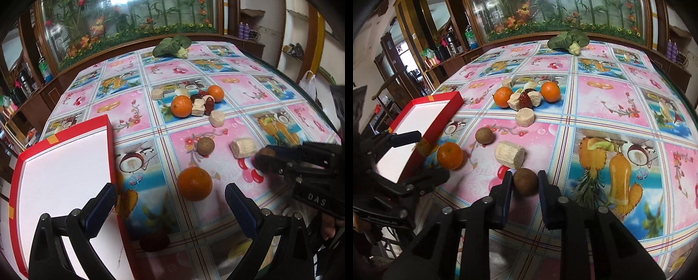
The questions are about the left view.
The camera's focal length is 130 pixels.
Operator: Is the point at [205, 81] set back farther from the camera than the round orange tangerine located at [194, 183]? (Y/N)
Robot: Y
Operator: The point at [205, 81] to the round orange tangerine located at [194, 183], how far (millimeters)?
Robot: Best guess: 248 millimeters.
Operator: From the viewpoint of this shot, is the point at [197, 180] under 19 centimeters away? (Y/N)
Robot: Y
